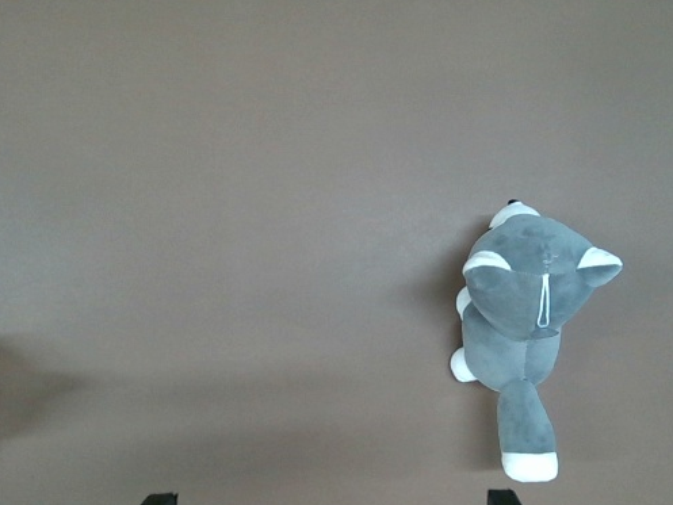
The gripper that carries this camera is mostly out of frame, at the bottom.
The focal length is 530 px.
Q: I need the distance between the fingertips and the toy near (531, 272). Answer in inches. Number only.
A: 13.4
